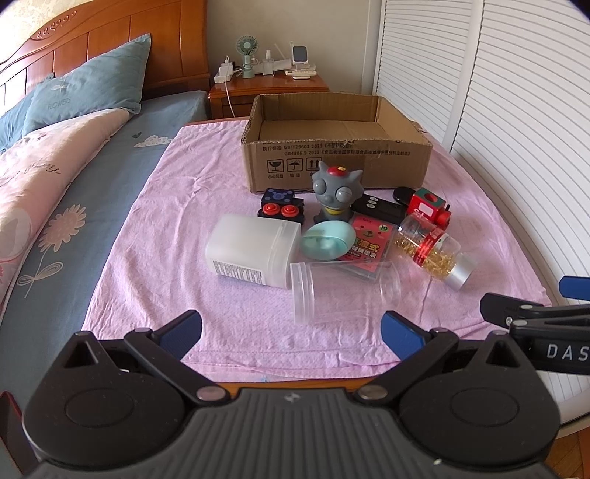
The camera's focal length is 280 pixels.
The image puts the grey cat at 334,197 at a depth of 0.28 metres.
The black block toy at 282,208 lies at a distance from the pink cloth at 155,236 of about 0.16 metres.
The box at 375,165 lies at a distance from the teal egg at 326,241 of about 0.14 metres.
The direct distance between the grey cat at 334,197 and the white tub at 253,254 works out to 0.11 metres.
As far as I can tell, the pink cloth at 155,236 is 0.31 metres from the camera.
Between the teal egg at 326,241 and the box at 375,165, the one that comes first in depth is the teal egg.
In camera coordinates, the pink card pack at 369,245 has a depth of 0.29 metres.
Looking through the camera, the white tub at 253,254 is about 0.24 metres away.
